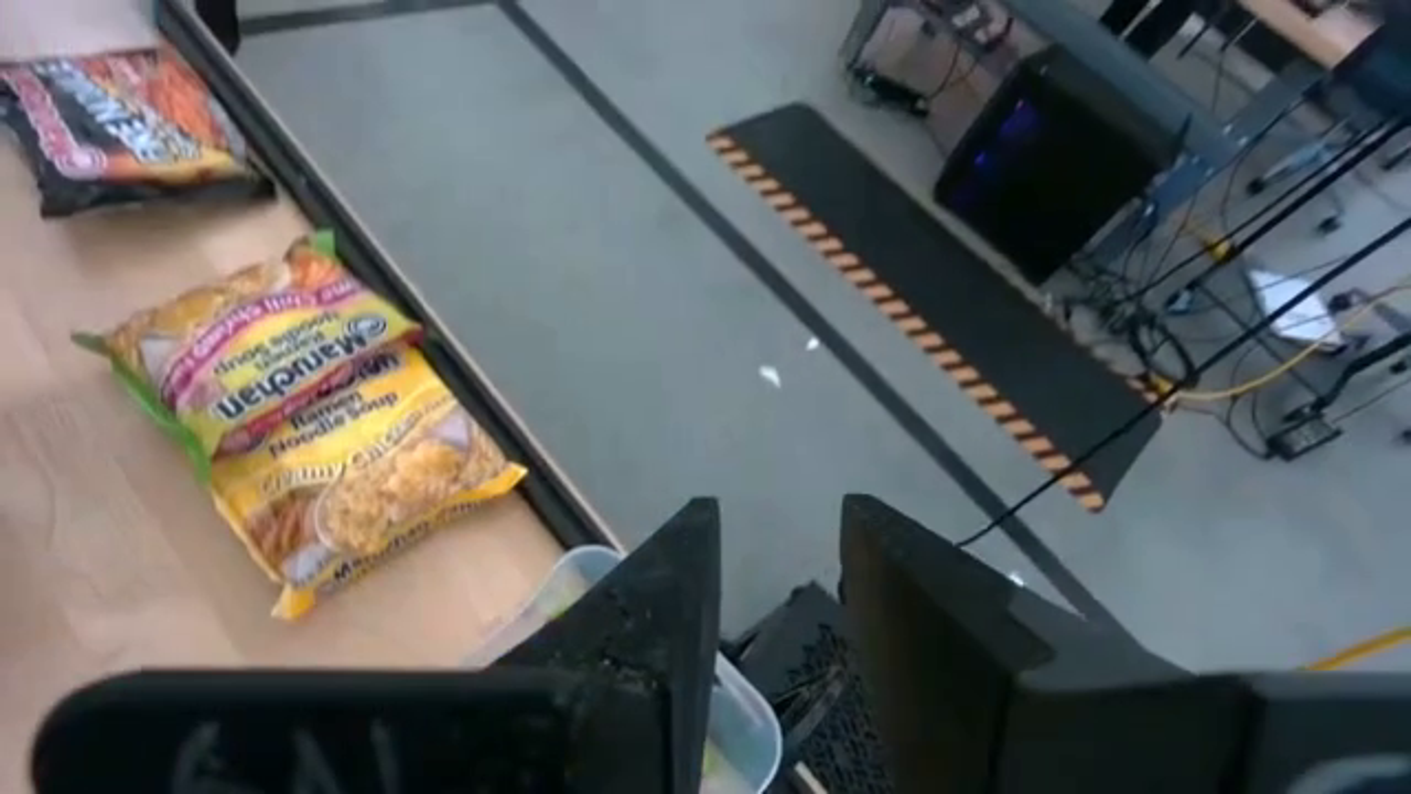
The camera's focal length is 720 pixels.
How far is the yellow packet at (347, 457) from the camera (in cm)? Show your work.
True size ≈ 8.9 cm
Opposite edges: (317, 405), (400, 545)
Apparent size = √((400 − 317)² + (545 − 405)²) = 163 px
Depth = focal length × true size / apparent size = 720 × 8.9 / 163 = 39.3 cm
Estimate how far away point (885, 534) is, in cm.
8.9
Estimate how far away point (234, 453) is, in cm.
36.1
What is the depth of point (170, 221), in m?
0.449
